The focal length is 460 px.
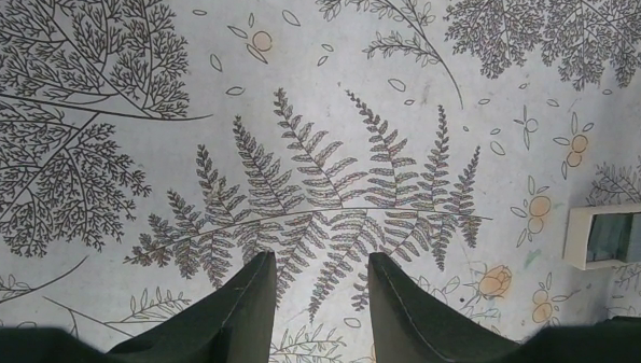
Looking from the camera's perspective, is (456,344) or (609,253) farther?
(609,253)

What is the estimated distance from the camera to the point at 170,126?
176 millimetres

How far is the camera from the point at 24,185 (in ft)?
0.547

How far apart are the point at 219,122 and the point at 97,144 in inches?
1.75

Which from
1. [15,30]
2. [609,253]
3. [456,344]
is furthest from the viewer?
[609,253]

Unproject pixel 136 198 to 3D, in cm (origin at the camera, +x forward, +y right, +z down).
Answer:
(17.8, -7.0, 0.7)

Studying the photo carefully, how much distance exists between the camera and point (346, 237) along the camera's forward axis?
0.204 meters

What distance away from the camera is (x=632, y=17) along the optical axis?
0.729 feet

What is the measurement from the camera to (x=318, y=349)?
212 mm

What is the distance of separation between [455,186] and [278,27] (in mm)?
106

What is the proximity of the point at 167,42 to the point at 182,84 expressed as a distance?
15 mm

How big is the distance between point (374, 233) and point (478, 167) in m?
0.059

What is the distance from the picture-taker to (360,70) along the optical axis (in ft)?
0.628

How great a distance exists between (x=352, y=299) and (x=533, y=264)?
0.327 feet

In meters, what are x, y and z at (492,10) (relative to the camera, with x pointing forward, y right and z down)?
(0.202, 0.075, -0.075)

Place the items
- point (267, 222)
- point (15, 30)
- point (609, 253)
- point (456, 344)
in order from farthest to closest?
1. point (609, 253)
2. point (267, 222)
3. point (15, 30)
4. point (456, 344)

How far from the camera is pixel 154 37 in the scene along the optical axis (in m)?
0.169

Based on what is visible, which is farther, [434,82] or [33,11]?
[434,82]

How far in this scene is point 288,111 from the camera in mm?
187

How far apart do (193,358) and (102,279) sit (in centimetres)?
13.8

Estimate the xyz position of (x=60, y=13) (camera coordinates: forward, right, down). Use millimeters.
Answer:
(160, -88, -57)

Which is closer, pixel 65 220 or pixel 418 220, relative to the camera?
pixel 65 220

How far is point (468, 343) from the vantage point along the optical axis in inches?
2.84
